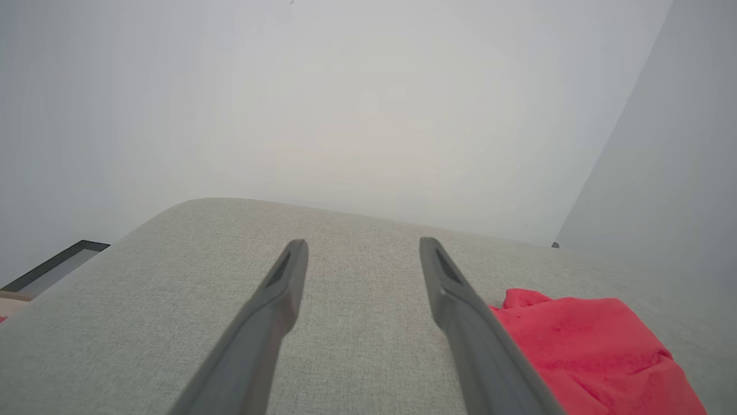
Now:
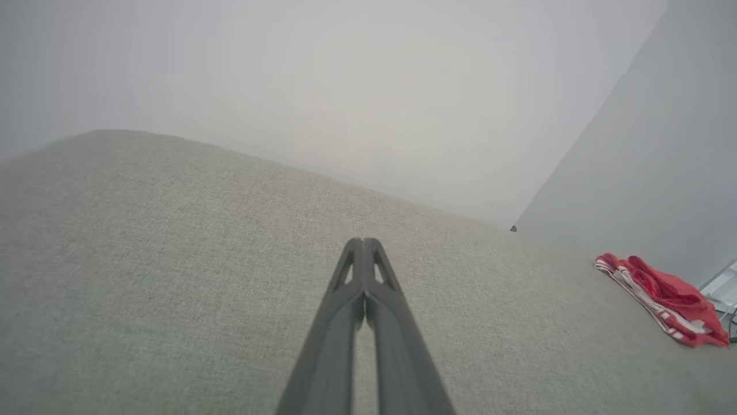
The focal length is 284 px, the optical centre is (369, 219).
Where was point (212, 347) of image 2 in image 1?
[308, 351]
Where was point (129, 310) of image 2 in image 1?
hidden
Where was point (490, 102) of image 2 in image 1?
[509, 131]
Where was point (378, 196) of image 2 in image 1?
[417, 228]
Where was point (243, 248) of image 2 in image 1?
[317, 279]
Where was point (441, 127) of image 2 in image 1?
[467, 160]
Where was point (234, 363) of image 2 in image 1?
[325, 362]
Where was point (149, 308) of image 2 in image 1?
hidden
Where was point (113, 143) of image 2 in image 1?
[205, 210]
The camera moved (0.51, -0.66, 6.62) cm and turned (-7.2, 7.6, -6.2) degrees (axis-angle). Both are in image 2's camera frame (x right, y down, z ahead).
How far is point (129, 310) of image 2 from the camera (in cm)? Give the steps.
In image 1: hidden, so can't triangulate
Depth by eye ≈ 17.6 cm
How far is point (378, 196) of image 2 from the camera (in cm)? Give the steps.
In image 1: (417, 228)
Lens distortion: small
With the camera's turn undone = (417, 228) rotated by (7.2, -7.6, 6.2) degrees = (380, 195)
Shift in x = 380 − 378 = 2 px, too small to triangulate
Depth by eye ≈ 42.1 cm
